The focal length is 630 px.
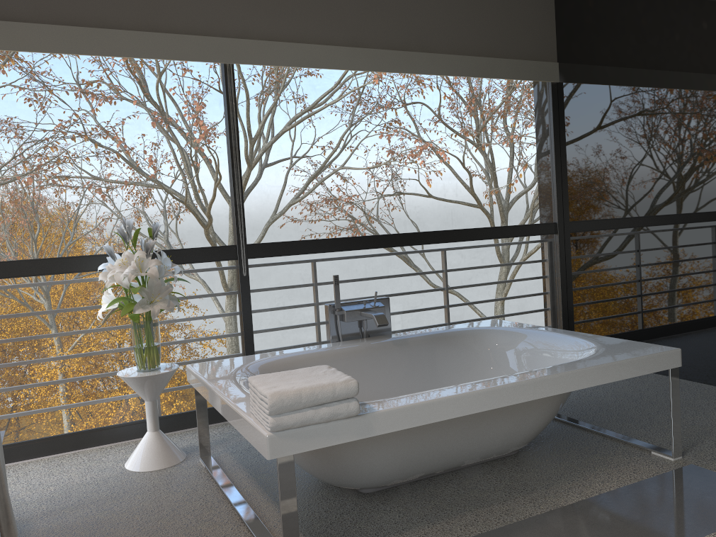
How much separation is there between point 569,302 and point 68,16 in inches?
158

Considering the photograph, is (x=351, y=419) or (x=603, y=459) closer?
(x=351, y=419)

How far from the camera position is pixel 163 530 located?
2.49m

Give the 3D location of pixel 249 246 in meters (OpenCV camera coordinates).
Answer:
(-0.68, -0.14, 3.91)

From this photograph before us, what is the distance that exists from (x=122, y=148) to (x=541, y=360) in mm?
16067

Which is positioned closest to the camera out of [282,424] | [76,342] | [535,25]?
[282,424]

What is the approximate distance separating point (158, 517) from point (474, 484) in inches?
52.5

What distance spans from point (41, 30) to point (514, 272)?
17677 mm

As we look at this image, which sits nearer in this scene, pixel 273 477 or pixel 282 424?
pixel 282 424

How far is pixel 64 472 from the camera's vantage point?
3.19 metres

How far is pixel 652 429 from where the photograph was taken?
3267mm

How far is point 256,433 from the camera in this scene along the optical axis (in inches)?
82.5

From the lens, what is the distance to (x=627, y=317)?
454 cm

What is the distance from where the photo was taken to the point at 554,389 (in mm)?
2517

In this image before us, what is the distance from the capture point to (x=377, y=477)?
8.51ft

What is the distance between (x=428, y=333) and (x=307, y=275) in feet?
6.88

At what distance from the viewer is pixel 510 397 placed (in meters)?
2.42

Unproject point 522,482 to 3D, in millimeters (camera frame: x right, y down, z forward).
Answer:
(707, 922, 2715)

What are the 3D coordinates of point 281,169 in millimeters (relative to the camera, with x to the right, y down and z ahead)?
(-686, -886, 5616)

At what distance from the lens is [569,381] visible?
255cm

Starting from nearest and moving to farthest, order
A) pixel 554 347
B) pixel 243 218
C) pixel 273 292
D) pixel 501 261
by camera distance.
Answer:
pixel 554 347
pixel 243 218
pixel 273 292
pixel 501 261

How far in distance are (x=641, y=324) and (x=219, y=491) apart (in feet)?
10.3
